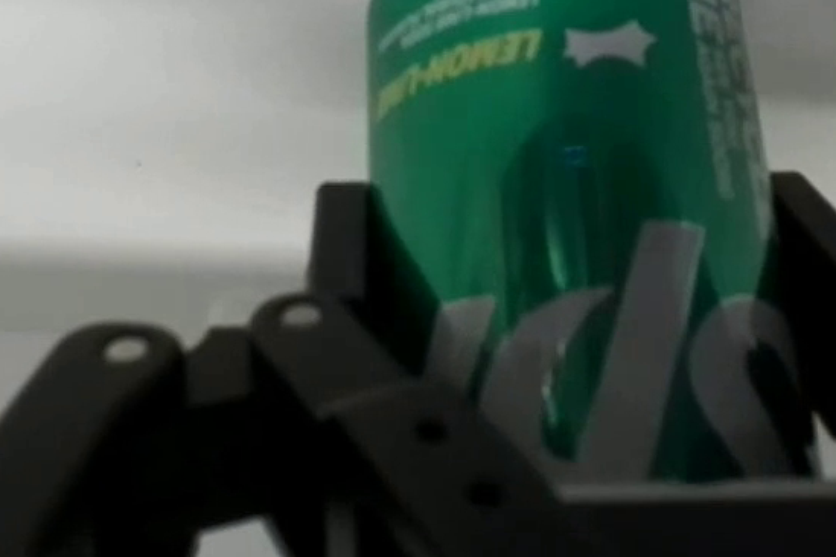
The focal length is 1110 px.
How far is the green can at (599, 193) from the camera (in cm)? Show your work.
Real size ≈ 5.0 cm
Edge pixels: (389, 230), (764, 165)
Size in pixels = √((764 − 389)² + (230 − 165)²) = 381 px
Depth = focal length × real size / size in pixels = 1110 × 5.0 / 381 = 14.6 cm
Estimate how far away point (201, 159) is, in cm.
23.7
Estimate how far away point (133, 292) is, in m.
0.316
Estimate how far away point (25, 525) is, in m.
0.090
